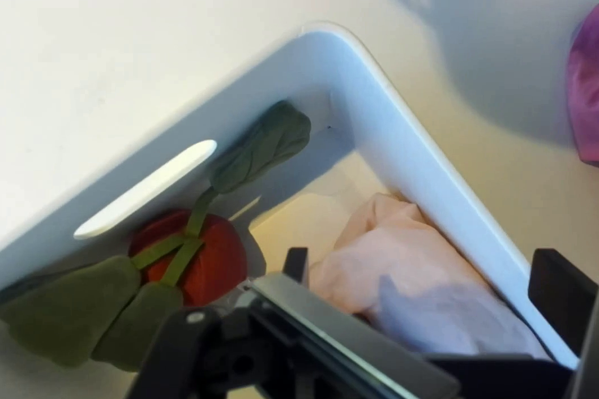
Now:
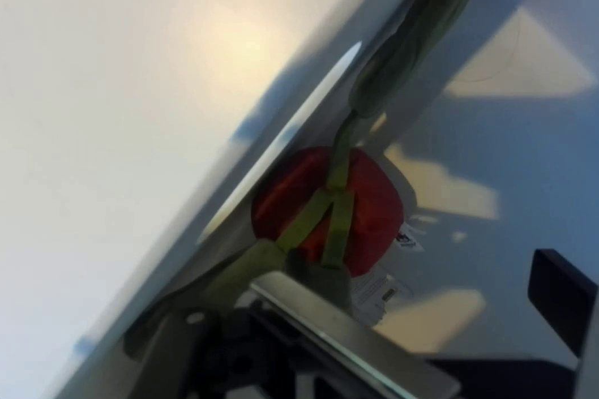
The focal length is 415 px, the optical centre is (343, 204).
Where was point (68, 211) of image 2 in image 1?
hidden
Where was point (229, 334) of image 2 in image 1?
on the gripper
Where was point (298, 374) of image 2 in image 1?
on the gripper
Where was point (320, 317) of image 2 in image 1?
on the gripper
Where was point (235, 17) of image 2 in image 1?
hidden
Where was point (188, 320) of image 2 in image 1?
on the gripper
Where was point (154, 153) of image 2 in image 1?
hidden
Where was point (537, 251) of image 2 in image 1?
on the gripper
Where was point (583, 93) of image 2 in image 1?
hidden
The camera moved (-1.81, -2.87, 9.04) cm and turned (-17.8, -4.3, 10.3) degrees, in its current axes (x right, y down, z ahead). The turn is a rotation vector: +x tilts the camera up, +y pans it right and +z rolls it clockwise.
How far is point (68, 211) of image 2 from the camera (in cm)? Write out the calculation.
In image 1: hidden, so can't triangulate
Depth by eye ≈ 29.1 cm
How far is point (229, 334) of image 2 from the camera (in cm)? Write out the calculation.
In image 1: it moves with the camera, so can't triangulate
Depth by eye ≈ 10.6 cm
